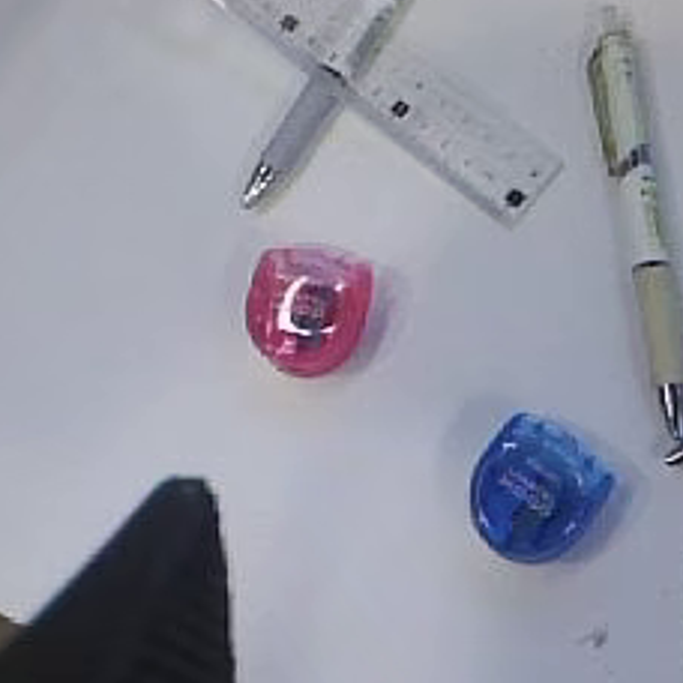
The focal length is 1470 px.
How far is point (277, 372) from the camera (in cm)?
47.7
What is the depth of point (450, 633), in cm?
44.0
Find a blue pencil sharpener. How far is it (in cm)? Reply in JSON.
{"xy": [540, 486], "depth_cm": 43.2}
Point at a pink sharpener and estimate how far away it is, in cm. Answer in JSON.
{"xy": [307, 307], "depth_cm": 46.3}
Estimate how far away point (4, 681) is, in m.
0.086
